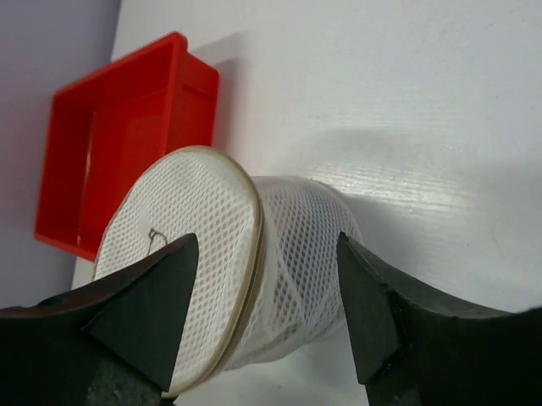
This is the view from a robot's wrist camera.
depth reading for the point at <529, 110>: 22.4 cm
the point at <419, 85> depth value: 27.3 cm
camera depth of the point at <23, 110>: 62.4 cm
